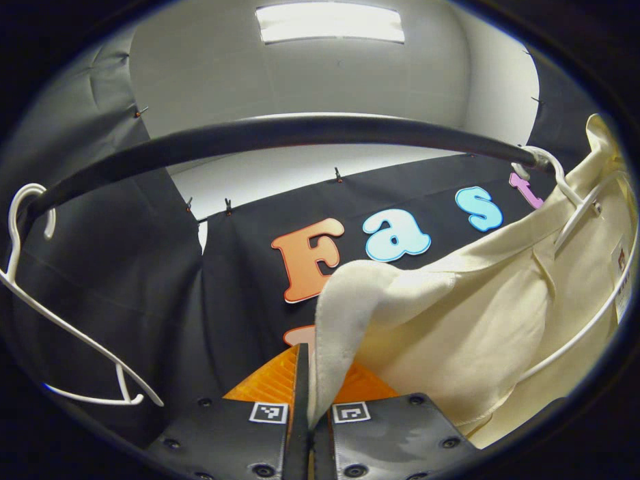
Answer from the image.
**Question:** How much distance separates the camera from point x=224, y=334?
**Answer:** 25.0in

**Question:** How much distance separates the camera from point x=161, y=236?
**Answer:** 23.9in

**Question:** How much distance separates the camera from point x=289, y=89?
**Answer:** 46.7in

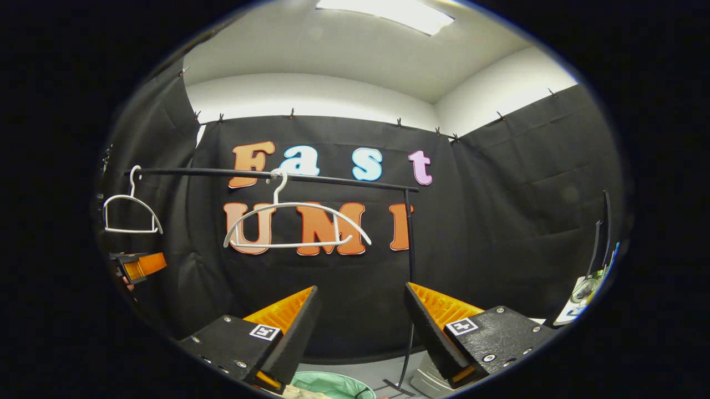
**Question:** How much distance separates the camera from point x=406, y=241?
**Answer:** 41.1in

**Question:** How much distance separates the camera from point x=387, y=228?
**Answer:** 40.5in

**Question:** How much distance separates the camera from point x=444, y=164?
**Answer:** 48.2in

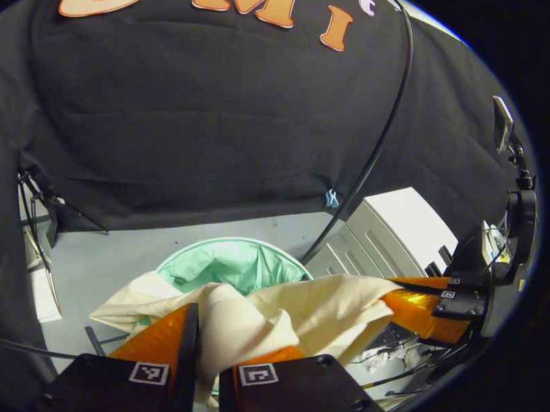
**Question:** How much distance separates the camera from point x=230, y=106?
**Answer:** 24.8in

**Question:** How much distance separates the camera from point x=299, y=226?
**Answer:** 52.6in

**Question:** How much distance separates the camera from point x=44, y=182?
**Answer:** 17.3in

